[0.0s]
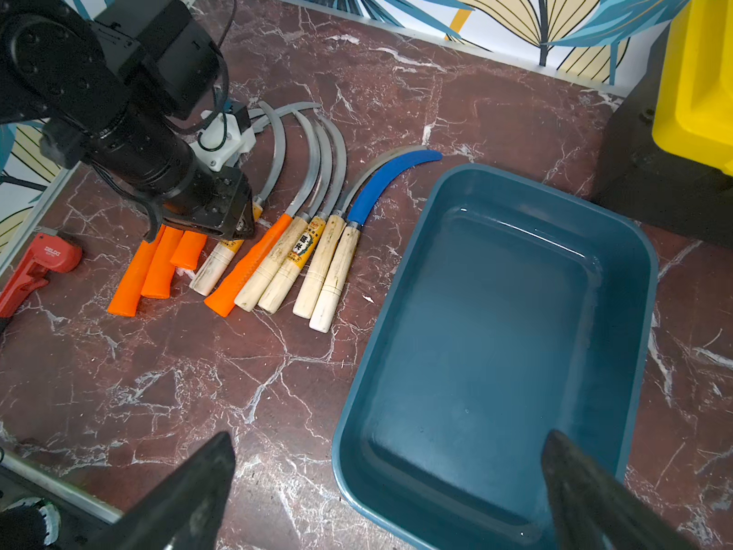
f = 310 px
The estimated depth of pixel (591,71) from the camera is 46.8 cm.
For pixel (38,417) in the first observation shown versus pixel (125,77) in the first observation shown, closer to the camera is pixel (125,77) in the first observation shown.
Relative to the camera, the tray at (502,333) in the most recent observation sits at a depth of 36.3 cm.
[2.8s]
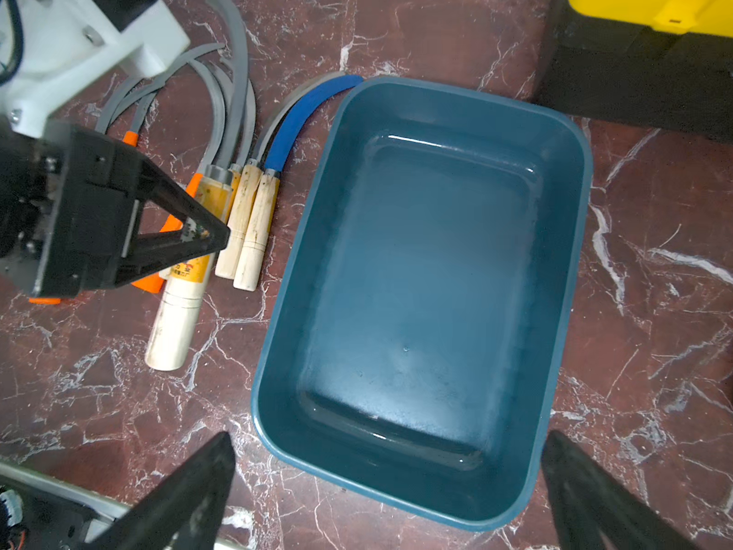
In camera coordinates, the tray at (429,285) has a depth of 34.0 cm.
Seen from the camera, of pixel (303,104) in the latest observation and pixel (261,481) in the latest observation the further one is pixel (303,104) in the latest observation.
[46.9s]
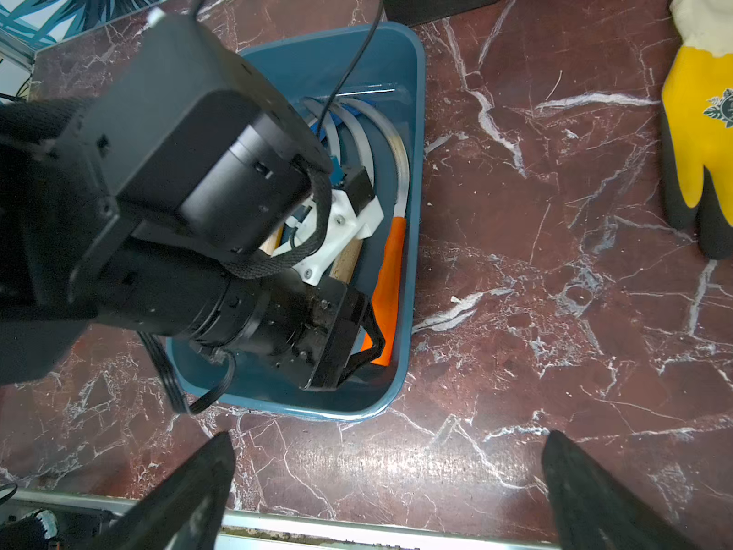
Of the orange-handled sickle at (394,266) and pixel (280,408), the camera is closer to pixel (280,408).
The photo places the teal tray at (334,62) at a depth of 35.4 cm.
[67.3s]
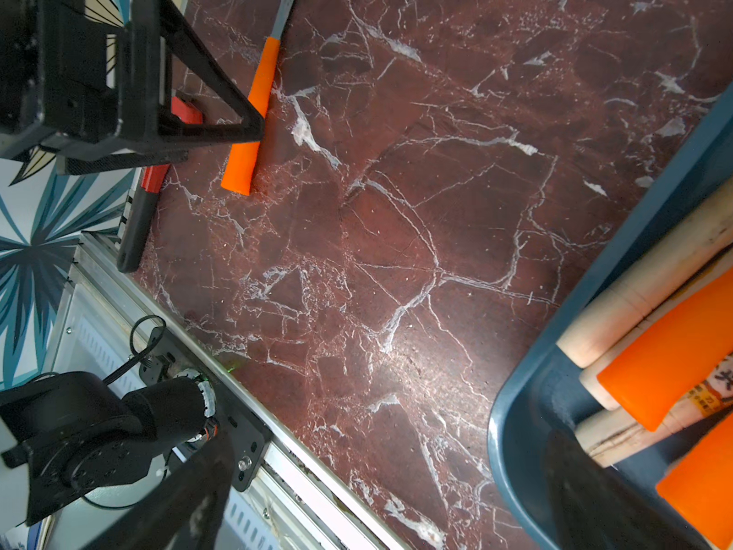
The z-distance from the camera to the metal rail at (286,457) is 31.5 cm.
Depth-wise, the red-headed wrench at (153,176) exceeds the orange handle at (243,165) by 7.0 cm.
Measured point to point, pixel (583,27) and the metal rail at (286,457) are 41.0 cm apart.
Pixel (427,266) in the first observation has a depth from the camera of 39.1 cm.
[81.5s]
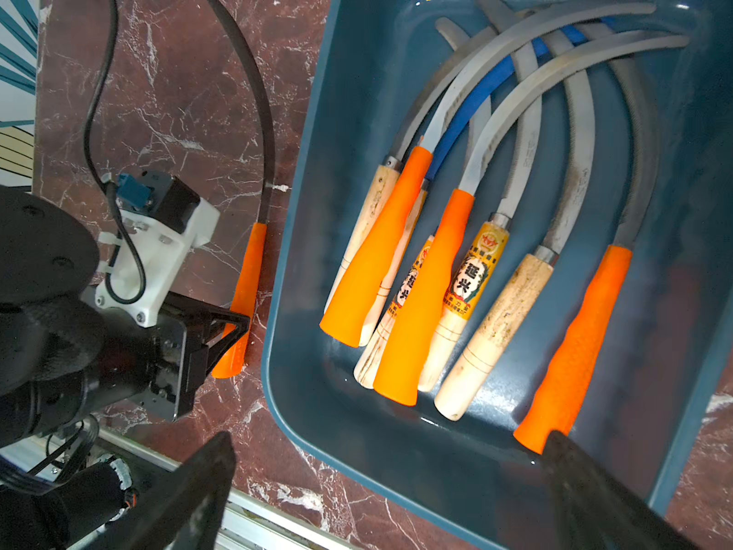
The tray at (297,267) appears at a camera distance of 23.5 cm.
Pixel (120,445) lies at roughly 40.9 cm from the camera.
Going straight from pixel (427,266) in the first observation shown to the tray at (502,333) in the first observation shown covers 11.8 cm.
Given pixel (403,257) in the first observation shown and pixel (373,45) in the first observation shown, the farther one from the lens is pixel (373,45) in the first observation shown.
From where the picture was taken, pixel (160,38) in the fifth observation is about 36.2 cm away.
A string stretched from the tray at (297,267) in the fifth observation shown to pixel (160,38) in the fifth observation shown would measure 33.0 cm.
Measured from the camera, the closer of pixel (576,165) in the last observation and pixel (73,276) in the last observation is pixel (73,276) in the last observation.
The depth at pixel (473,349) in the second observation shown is 32.5 cm.
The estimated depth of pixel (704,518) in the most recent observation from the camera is 19.5 cm.
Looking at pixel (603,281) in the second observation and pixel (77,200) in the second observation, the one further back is pixel (603,281) in the second observation.
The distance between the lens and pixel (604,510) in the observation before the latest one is 6.8 cm.
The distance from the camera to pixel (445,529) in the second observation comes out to 30.9 cm.
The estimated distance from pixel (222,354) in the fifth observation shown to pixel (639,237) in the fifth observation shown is 33.1 cm.
